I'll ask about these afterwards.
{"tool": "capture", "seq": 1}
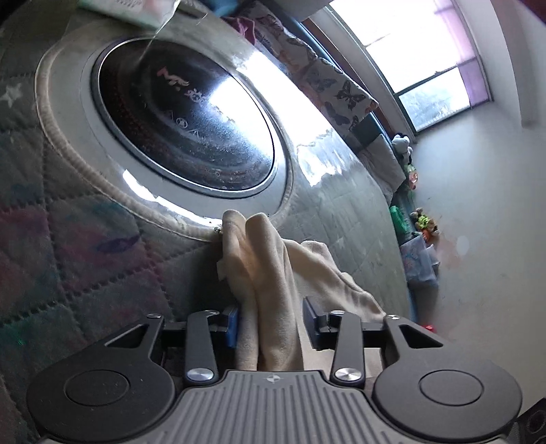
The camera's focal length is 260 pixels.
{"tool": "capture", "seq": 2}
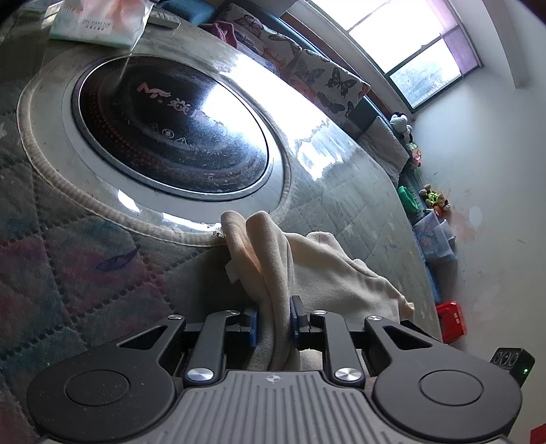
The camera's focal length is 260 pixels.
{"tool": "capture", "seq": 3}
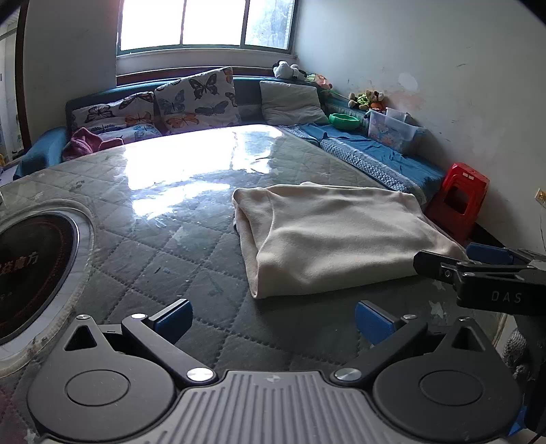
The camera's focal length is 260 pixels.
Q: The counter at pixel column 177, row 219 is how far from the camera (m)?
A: 0.293 m.
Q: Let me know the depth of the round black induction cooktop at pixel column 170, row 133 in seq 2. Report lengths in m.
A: 0.203 m.
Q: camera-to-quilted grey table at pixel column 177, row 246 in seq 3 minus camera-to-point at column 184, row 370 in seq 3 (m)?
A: 0.195 m.
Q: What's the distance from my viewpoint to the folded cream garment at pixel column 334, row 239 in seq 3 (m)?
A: 0.257 m.
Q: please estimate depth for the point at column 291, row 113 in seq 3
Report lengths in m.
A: 1.939 m.
